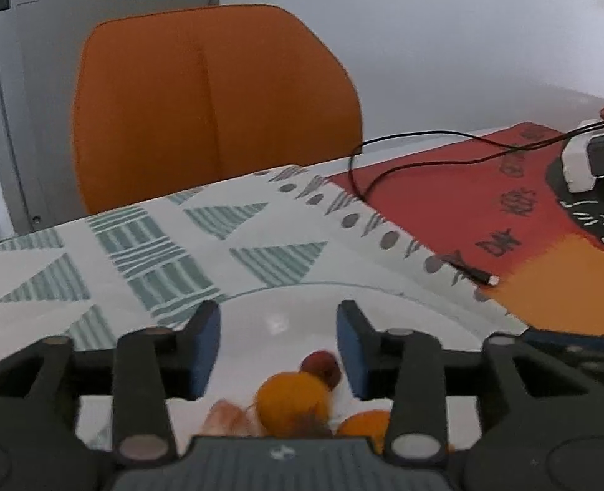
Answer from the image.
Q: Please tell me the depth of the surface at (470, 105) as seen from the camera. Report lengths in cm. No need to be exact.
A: Looks like 85 cm.
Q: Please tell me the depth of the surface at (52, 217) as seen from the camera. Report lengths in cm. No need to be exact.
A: Looks like 150 cm.
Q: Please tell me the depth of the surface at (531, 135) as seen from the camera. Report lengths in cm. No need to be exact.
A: Looks like 65 cm.
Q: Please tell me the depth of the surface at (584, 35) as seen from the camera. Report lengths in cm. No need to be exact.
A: Looks like 59 cm.
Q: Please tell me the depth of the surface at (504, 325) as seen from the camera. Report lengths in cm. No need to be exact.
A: Looks like 29 cm.
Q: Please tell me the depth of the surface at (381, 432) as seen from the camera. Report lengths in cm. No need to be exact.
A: Looks like 19 cm.
